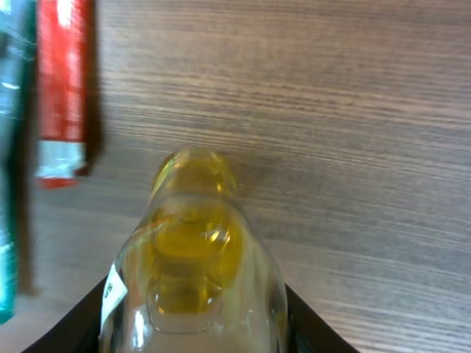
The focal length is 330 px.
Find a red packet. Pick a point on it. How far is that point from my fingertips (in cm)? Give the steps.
Where the fingertips would meet: at (193, 289), depth ~ 9.5 cm
Red packet: at (64, 8), depth ~ 19.0 cm
Forward = object depth - fingertip depth = 19.0 - 9.5 = 9.5 cm
Right of the fingertips ~ -7.4 cm
Down from the fingertips ~ -12.6 cm
Distance = sqrt(forward**2 + right**2 + down**2) = sqrt(9.5**2 + (-7.4)**2 + (-12.6)**2) = 17.4 cm
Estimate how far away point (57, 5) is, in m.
0.190
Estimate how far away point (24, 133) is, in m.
0.224
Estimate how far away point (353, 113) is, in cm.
18.9
